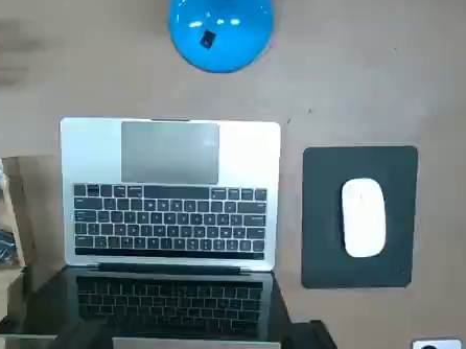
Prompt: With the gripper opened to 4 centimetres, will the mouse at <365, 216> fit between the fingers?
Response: No

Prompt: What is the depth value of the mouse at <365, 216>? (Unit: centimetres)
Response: 55.6

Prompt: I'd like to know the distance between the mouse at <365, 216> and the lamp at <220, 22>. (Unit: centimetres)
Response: 32.7

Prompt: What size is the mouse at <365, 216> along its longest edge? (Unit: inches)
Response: 4.4

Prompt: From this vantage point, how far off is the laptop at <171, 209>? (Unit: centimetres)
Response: 57.5

